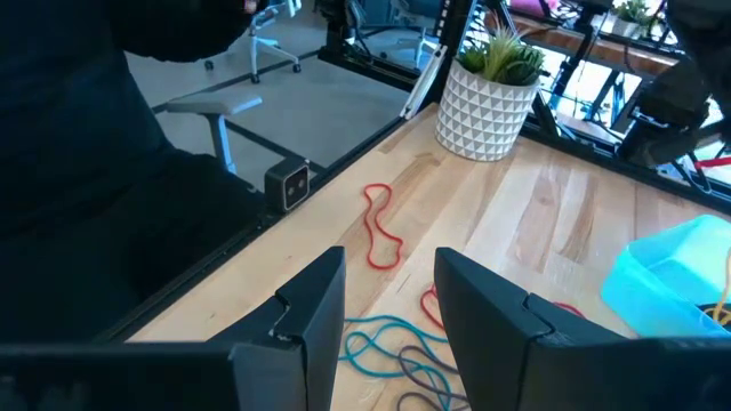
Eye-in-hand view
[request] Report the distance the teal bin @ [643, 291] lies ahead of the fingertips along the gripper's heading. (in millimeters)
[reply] About 203 mm.
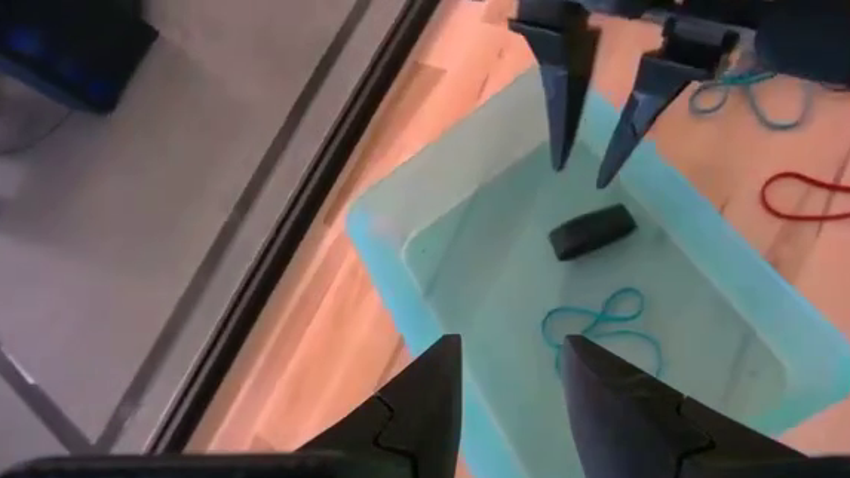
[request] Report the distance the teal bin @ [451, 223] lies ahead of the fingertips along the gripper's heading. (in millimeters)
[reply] About 273 mm.
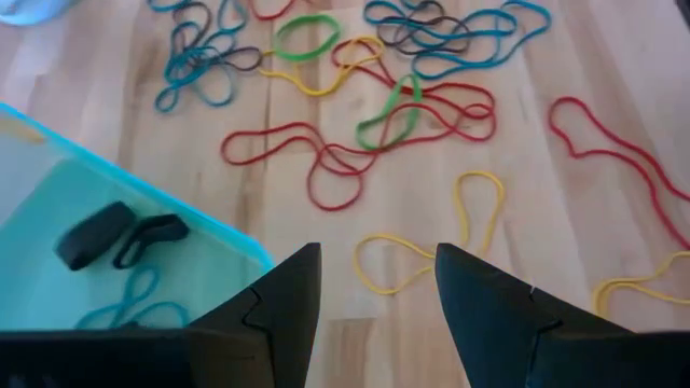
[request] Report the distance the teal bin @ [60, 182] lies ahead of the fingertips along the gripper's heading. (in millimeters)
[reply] About 179 mm.
